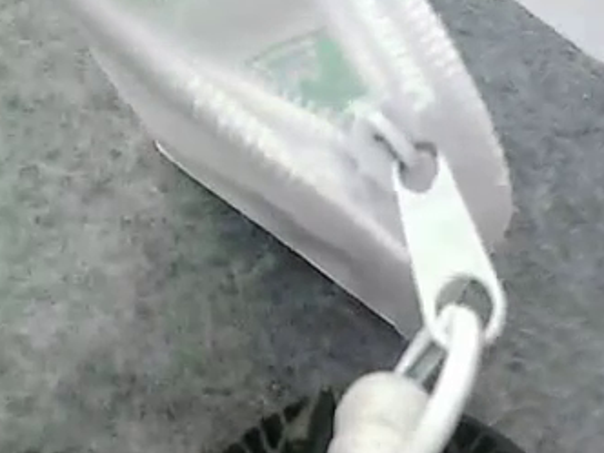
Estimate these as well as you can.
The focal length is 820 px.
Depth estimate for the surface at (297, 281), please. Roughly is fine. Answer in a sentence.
It's about 30 centimeters away.
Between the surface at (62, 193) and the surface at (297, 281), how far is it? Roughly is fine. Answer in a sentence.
It's about 9 centimeters.
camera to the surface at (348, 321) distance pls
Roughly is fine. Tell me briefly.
Looks like 29 centimeters.
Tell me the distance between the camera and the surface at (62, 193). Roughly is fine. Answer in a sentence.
The surface at (62, 193) sits about 30 centimeters away.
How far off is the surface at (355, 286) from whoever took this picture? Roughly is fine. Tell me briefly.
About 29 centimeters from the camera.
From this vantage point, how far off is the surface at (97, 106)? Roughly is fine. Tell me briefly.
33 centimeters or so.
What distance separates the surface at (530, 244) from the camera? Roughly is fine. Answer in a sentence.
The depth is 34 centimeters.
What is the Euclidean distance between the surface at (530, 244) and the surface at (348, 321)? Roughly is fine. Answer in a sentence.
It comes to 10 centimeters.
